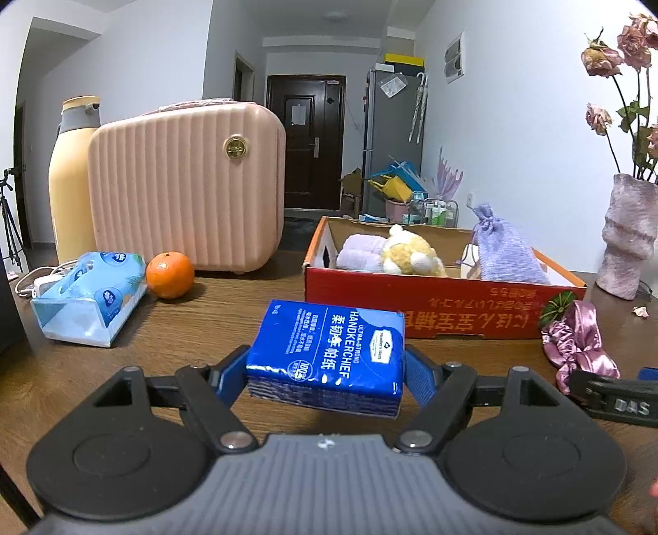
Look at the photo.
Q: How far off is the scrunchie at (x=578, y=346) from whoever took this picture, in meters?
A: 0.218 m
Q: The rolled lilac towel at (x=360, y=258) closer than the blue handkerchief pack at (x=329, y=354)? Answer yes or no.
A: no
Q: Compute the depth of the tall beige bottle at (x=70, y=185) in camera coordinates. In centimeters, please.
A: 36.4 cm
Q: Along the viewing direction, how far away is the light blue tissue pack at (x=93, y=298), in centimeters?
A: 22.5 cm
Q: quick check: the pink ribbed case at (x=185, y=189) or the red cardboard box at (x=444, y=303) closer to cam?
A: the red cardboard box
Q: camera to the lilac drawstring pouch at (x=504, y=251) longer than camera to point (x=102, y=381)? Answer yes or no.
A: yes
